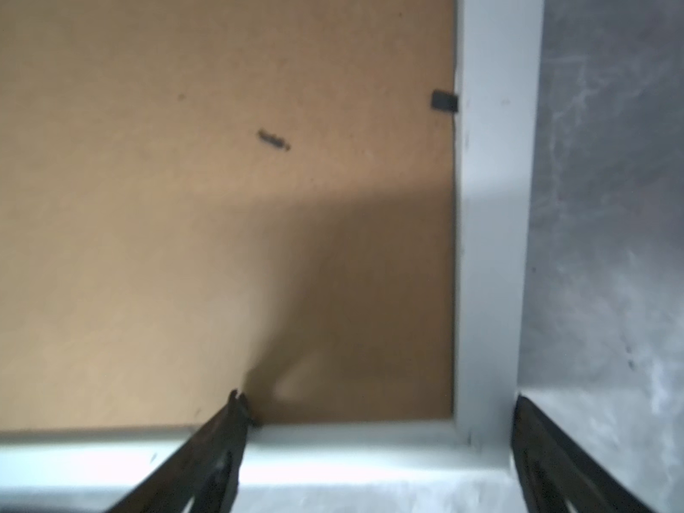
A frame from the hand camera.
What is the depth value of point (x=314, y=258)?
Answer:
95 millimetres
Give me the depth of point (x=399, y=318).
Answer:
96 millimetres
closer one? point (x=563, y=314) / point (x=573, y=67)
Answer:
point (x=573, y=67)
I want the one farther from the camera, point (x=520, y=458) or point (x=309, y=377).
Answer:
point (x=309, y=377)
Determine the distance from point (x=563, y=314) to point (x=314, y=258).
Answer:
88 millimetres
For this image, determine the depth of point (x=404, y=149).
Answer:
83 millimetres
